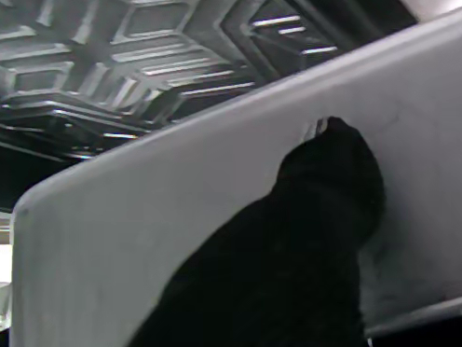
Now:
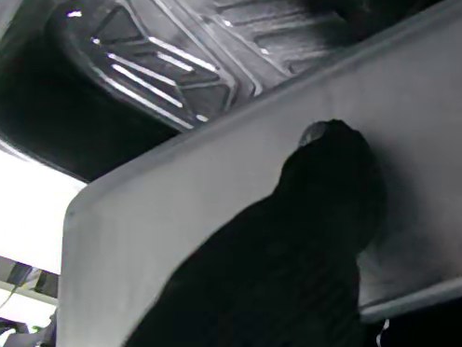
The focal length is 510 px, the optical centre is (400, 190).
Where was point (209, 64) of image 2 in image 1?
out of view
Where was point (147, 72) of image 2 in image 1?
out of view
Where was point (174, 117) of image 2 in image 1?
out of view
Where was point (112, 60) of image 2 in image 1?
out of view
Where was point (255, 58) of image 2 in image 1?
out of view
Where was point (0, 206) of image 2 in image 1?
out of view
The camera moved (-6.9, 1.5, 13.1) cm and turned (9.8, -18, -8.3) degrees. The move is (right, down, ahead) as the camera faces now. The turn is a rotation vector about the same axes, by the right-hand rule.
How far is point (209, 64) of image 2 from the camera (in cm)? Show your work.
Match in image 1: out of view, so can't triangulate
Estimated depth ~ 25.4 cm
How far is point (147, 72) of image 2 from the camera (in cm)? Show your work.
Match in image 1: out of view, so can't triangulate
Estimated depth ~ 26.9 cm
